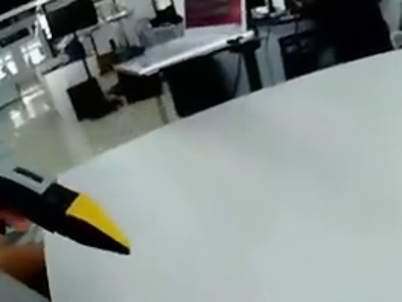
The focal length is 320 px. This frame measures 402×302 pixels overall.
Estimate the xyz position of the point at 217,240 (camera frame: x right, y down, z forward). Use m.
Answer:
(0.015, 0.080, 0.282)

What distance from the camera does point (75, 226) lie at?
7.27 inches

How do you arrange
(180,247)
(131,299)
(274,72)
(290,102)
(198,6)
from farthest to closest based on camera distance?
(274,72)
(198,6)
(290,102)
(180,247)
(131,299)

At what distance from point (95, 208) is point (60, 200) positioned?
24 mm

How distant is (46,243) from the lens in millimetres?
332

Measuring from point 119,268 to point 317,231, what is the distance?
0.182 m

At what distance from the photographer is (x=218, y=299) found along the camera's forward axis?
22.1 cm

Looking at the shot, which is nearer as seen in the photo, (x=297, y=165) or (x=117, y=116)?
(x=297, y=165)

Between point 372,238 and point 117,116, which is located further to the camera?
point 117,116

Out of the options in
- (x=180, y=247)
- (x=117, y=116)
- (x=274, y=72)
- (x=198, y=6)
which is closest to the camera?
(x=180, y=247)

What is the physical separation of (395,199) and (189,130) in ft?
1.131

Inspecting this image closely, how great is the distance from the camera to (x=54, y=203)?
0.186m

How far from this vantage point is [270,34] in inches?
76.76

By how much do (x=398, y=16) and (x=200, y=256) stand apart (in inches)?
98.45

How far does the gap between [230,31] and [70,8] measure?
10.061ft

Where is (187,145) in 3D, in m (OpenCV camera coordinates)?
(-0.019, -0.008, 0.480)

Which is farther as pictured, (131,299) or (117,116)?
(117,116)

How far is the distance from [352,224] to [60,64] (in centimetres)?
384.9

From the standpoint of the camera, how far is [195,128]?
0.537 m

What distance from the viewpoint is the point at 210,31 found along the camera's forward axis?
2.512 ft

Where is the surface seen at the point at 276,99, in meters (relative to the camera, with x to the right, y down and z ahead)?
(0.141, -0.097, 0.588)

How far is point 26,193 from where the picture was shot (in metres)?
0.187

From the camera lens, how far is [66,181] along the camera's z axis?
47.4 cm
